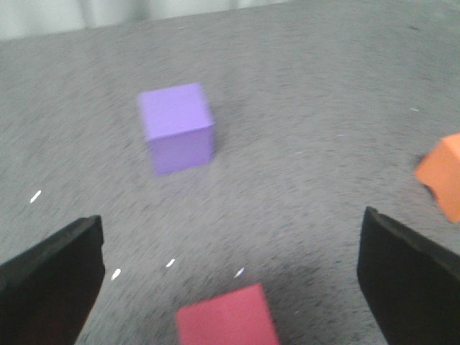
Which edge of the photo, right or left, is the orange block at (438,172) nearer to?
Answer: right
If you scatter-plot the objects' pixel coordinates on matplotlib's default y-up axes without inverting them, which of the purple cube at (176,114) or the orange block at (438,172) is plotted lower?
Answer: the purple cube
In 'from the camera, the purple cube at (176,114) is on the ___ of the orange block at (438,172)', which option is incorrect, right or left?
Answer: right
